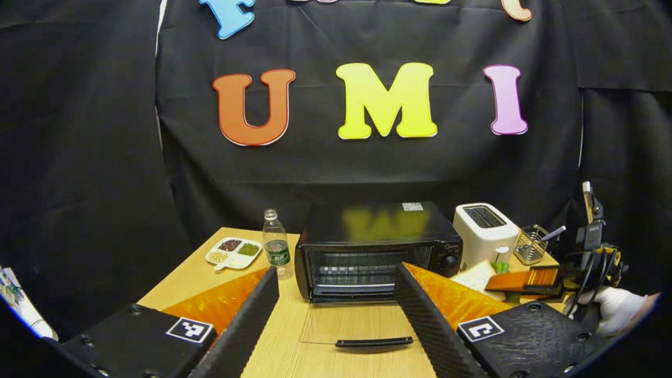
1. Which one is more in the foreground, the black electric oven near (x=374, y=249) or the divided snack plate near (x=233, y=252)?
The nearer one is the black electric oven.
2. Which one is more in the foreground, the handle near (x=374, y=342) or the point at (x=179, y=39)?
The nearer one is the handle near (x=374, y=342).
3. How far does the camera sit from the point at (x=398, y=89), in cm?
Roughly 78.0 cm from the viewpoint.
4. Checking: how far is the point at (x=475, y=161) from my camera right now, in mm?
The camera is 790 mm from the point at (x=475, y=161).
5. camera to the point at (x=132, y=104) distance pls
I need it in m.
I'd estimate 0.622 m.
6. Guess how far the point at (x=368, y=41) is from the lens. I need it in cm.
The depth is 72.7 cm.
